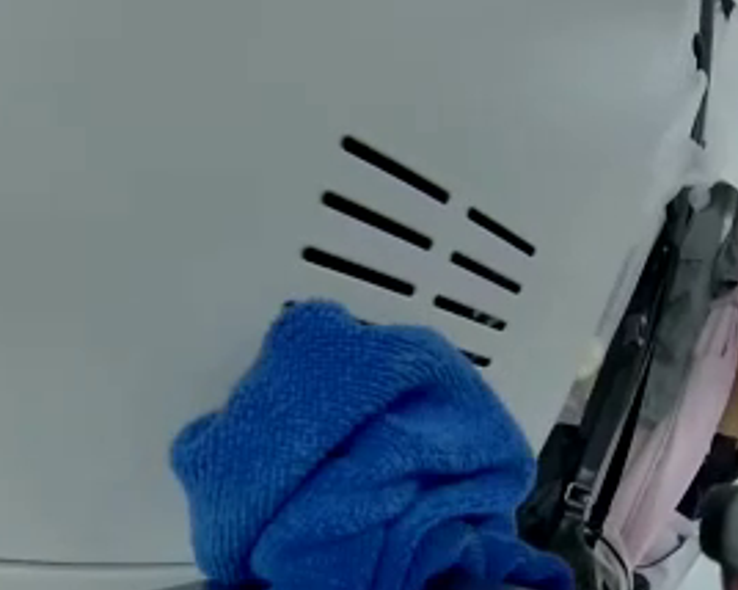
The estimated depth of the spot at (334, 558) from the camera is 8 centimetres.
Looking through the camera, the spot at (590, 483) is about 48 centimetres away.
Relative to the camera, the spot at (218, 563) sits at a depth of 8 centimetres.
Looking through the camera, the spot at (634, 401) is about 51 centimetres away.
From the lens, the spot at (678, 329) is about 60 centimetres away.
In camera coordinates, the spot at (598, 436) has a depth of 49 centimetres.
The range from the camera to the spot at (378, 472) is 8 centimetres.
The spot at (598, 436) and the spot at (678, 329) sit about 26 centimetres from each other.
